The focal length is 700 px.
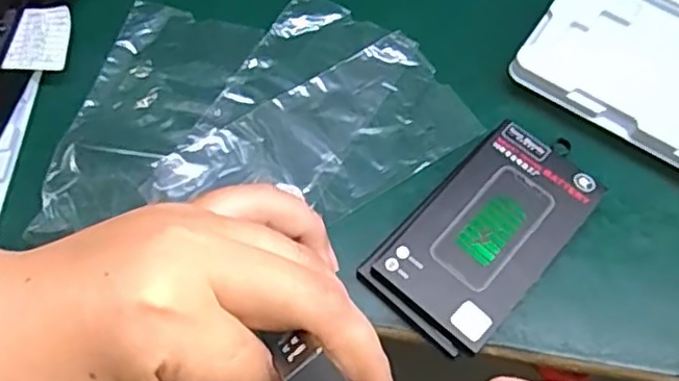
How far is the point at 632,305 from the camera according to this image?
428mm

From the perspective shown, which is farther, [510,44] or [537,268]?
[510,44]

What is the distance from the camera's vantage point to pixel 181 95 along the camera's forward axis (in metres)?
0.50

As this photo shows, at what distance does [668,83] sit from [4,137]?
0.45 m

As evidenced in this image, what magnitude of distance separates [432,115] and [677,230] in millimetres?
173

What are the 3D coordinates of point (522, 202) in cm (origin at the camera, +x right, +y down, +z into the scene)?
(11.0, 0.7, 42.4)

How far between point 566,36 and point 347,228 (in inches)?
7.91

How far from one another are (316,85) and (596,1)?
205 mm

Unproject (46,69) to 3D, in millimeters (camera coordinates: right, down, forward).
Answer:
(-205, -85, 490)

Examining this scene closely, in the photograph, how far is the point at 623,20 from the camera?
1.611 feet

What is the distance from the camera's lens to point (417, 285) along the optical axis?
0.41 meters

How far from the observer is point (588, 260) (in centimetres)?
43.9

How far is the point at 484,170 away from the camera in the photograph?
17.14 inches

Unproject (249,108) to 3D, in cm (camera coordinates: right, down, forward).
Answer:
(-6.2, -5.6, 48.5)

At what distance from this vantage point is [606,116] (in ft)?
1.50

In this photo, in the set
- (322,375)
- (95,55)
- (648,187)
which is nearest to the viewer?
(322,375)

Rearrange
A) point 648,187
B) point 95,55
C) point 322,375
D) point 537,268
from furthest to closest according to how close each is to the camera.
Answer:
point 95,55
point 648,187
point 537,268
point 322,375

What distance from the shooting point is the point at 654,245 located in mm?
442

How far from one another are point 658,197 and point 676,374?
112mm

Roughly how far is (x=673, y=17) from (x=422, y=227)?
245 mm

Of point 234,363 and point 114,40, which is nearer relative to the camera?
point 234,363

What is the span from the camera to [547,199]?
426 mm

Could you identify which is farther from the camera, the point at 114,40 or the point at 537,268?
the point at 114,40
